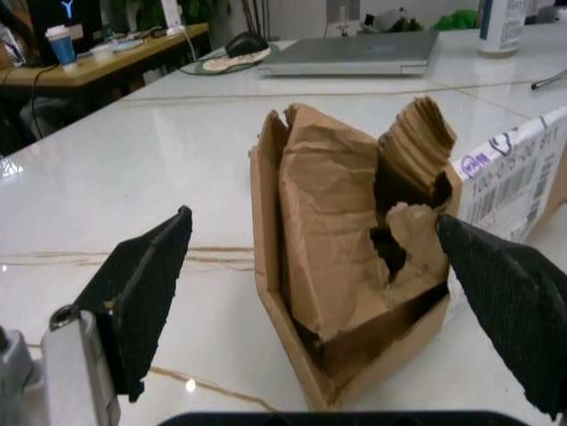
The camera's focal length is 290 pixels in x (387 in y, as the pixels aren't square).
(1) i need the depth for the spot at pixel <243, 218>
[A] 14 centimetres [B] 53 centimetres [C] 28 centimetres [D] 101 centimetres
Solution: [C]
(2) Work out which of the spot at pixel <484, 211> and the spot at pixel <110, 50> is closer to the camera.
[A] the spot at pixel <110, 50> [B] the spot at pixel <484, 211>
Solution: [B]
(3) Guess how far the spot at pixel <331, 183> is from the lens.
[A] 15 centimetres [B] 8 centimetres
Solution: [A]
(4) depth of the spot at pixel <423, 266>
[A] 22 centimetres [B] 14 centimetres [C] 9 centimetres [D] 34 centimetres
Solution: [B]
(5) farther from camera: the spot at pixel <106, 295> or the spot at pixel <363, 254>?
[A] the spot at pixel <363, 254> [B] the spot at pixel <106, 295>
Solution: [A]
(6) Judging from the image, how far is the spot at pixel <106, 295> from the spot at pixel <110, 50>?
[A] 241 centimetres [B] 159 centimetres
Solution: [B]
